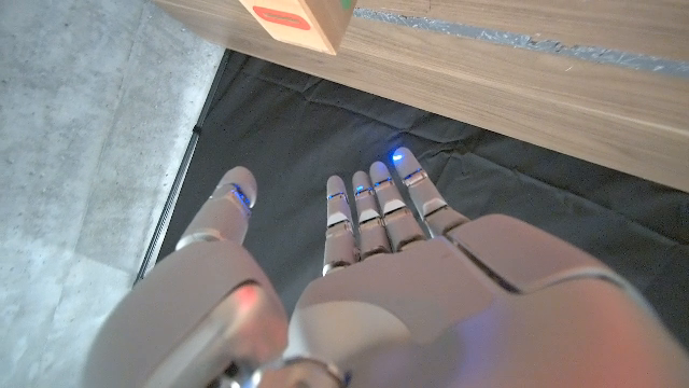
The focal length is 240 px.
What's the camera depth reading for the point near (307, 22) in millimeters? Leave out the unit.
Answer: 220
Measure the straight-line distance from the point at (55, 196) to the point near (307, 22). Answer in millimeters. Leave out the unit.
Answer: 863
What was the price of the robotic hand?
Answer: The photo cannot show that.
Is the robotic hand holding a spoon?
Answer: No, the robotic hand is not holding anything.
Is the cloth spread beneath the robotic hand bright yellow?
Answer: No, the cloth beneath the robotic hand is black.
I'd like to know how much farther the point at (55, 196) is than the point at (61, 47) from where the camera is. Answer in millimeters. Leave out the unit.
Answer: 87
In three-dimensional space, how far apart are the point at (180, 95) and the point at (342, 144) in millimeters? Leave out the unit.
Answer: 597
